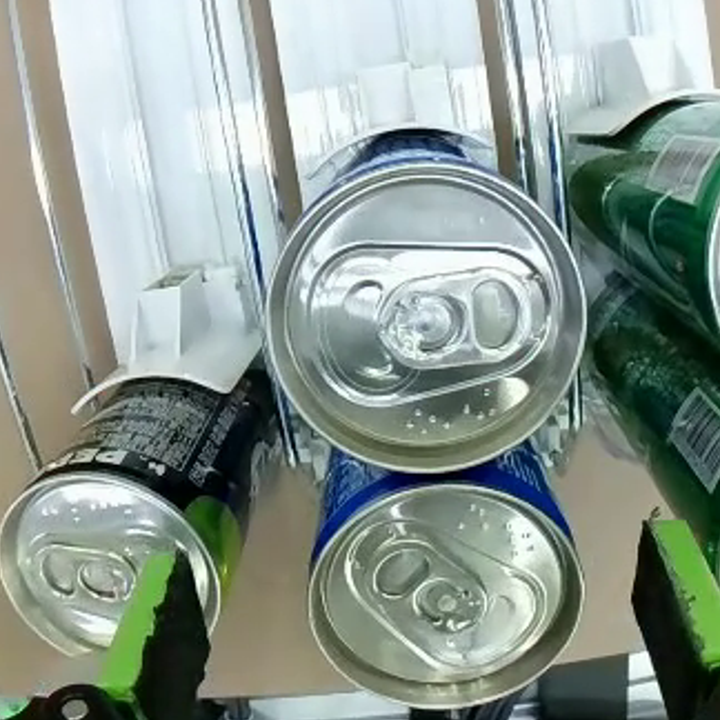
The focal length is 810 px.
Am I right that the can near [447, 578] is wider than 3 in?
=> no
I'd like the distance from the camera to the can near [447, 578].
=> 14.0 cm
